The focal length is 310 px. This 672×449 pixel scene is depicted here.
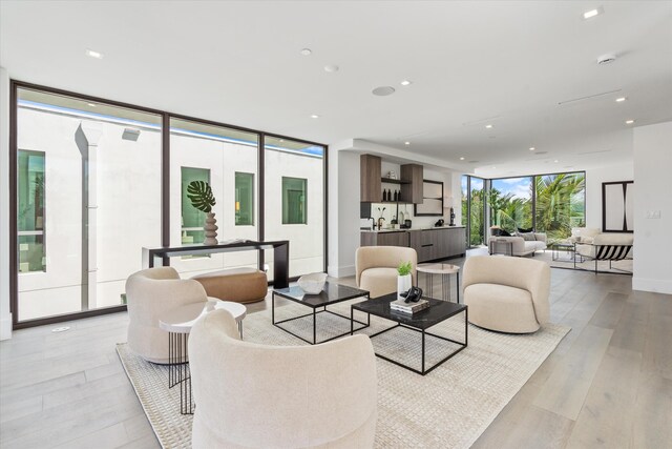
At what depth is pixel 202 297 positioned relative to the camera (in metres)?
2.74

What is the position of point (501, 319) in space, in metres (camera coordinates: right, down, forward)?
(1.70, 0.97, 3.23)

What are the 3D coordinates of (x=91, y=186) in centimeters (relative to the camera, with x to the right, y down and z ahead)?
(-313, -48, 403)

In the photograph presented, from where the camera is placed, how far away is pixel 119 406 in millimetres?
2094

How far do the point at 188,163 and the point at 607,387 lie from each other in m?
5.33

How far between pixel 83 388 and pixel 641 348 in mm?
4708

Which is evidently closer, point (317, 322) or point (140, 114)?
point (317, 322)

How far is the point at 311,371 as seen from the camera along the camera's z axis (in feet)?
3.48

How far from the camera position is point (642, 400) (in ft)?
6.93

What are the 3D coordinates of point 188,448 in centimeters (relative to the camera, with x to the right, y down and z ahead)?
(-79, 120, 169)

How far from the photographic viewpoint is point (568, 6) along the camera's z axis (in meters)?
2.20

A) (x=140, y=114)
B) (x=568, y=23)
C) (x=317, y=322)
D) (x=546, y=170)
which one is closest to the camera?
(x=568, y=23)

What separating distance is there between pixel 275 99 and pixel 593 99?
4040mm

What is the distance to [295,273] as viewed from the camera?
6.23 meters

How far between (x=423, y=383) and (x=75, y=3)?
12.0 feet

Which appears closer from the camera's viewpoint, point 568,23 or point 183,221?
point 568,23

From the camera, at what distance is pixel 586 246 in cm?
802

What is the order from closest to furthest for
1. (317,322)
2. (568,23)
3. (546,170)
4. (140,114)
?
(568,23) → (317,322) → (140,114) → (546,170)

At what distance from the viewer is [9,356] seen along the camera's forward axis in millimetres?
2828

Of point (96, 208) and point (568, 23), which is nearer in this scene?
point (568, 23)

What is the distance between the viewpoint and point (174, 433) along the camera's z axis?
180 centimetres

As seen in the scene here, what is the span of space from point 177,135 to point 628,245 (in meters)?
8.68

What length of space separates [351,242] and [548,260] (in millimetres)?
5692
